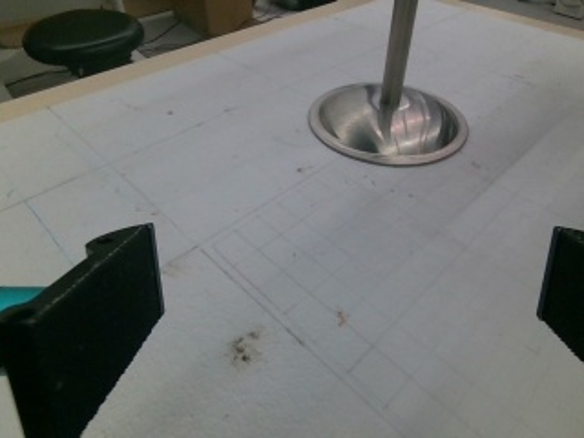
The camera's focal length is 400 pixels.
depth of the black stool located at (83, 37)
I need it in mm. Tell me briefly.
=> Maybe 1074 millimeters.
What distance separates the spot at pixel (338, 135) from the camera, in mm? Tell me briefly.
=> Its depth is about 347 millimeters.
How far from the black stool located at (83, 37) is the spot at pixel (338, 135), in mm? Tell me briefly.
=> I'd say 1025 millimeters.
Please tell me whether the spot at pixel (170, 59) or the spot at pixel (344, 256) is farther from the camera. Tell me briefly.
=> The spot at pixel (170, 59), by depth.
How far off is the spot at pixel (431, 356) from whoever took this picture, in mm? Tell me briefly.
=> Around 204 millimeters.
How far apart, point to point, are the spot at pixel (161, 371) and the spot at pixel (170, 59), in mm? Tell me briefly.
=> My estimate is 391 millimeters.
